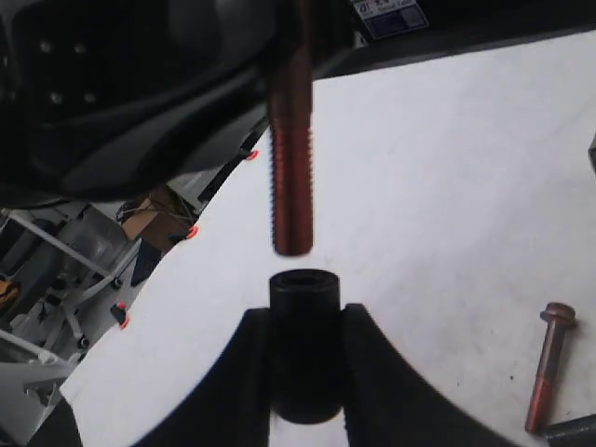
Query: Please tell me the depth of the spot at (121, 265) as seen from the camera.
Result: 281.8cm
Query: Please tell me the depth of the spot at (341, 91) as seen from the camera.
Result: 66.1cm
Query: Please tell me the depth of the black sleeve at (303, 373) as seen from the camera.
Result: 10.6cm
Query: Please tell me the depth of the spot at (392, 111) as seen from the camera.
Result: 54.0cm
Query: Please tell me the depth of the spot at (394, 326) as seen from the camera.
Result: 34.4cm
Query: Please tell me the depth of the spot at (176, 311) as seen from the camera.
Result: 55.5cm
